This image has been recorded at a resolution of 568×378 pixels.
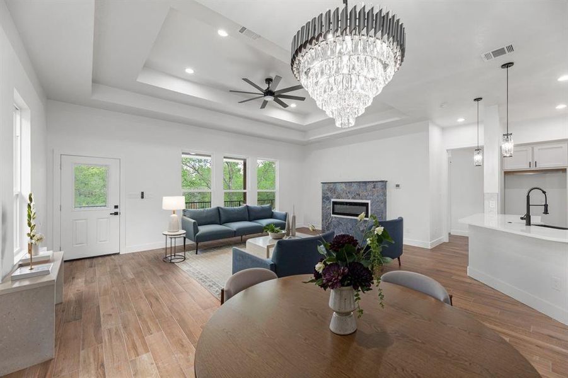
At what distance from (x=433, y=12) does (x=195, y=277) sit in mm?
4211

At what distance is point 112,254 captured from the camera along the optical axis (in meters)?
4.80

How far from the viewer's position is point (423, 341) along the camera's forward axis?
1.01 m

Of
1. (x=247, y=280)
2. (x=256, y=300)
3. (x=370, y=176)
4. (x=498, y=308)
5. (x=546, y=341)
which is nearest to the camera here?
(x=256, y=300)

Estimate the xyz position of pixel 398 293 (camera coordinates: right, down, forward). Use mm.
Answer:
(695, 632, 1499)

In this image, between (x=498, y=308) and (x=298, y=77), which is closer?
(x=298, y=77)

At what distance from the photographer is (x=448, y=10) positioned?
220cm

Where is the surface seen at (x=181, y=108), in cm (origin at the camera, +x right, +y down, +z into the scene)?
(-213, -168, 512)

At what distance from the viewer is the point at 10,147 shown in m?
2.18

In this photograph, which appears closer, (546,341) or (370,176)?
(546,341)

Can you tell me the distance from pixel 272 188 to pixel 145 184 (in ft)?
11.7

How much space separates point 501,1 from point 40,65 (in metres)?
5.02

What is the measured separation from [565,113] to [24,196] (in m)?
8.90

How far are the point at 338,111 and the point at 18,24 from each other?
10.2ft

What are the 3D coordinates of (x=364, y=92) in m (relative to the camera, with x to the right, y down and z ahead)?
(0.63, -0.76, 1.94)

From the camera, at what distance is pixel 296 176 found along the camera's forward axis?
8273 millimetres

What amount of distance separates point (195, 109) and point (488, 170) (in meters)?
5.89

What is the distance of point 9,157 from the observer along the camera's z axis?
85.6 inches

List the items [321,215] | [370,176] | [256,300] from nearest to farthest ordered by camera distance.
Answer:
[256,300] → [370,176] → [321,215]

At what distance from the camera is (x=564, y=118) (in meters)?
4.91

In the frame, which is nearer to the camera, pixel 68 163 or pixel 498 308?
pixel 498 308

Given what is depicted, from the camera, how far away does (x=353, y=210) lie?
6840 millimetres

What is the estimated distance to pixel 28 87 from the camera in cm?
293
